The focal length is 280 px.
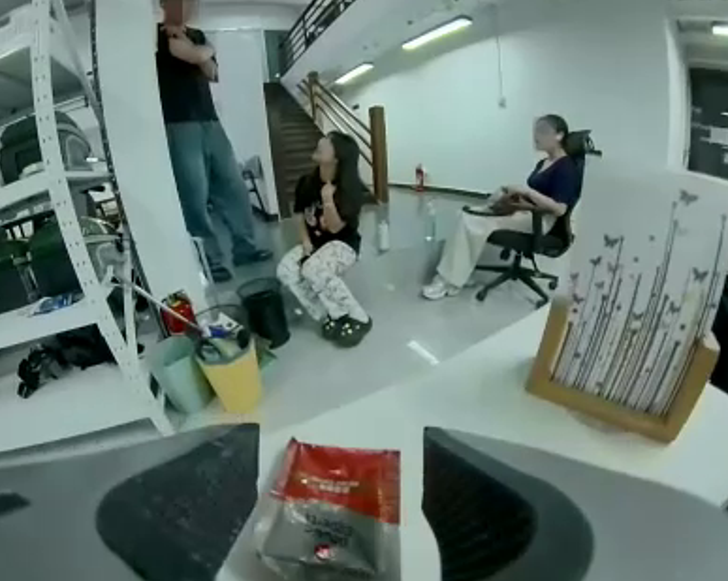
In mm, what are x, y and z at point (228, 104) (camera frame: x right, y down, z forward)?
(-1401, -1981, 2473)

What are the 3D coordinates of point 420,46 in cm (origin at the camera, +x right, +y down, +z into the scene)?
(96.8, -389.8, 367.7)

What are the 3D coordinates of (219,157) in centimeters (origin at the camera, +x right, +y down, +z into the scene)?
(-80.0, -75.3, 137.8)

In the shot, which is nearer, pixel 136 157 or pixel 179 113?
pixel 136 157

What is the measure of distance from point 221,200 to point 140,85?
777mm

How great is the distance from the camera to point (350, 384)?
126.6 centimetres

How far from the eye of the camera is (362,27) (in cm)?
304.6

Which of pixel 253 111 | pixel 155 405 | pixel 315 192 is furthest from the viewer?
pixel 253 111

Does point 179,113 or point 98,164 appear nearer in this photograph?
point 98,164

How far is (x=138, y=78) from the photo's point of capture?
0.774m

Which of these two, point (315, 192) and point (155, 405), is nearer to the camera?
point (155, 405)

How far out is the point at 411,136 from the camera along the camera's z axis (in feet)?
15.256

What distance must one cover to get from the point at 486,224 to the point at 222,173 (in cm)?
158.3

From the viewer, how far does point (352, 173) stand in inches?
60.05

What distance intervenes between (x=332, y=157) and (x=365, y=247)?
27.86 inches

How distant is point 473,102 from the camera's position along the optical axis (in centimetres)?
342.9

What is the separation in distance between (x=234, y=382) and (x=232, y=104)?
2907 mm

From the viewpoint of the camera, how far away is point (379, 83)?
479.8 cm

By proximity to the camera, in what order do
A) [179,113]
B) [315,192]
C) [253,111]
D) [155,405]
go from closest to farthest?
[155,405]
[179,113]
[315,192]
[253,111]

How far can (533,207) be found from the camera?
1.513 metres

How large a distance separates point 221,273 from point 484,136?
3.757 m

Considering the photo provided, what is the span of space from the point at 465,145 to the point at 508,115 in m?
0.815

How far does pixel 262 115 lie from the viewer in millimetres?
2662
